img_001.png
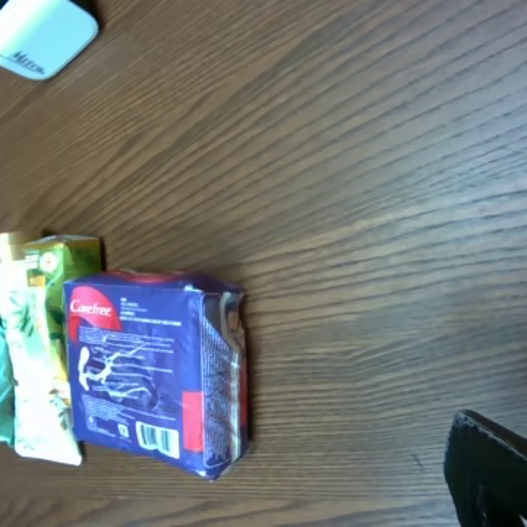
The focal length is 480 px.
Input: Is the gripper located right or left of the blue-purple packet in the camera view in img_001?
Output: Right
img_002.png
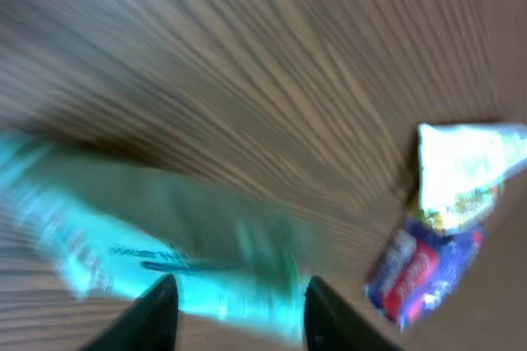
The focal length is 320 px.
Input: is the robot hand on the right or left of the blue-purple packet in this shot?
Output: Left
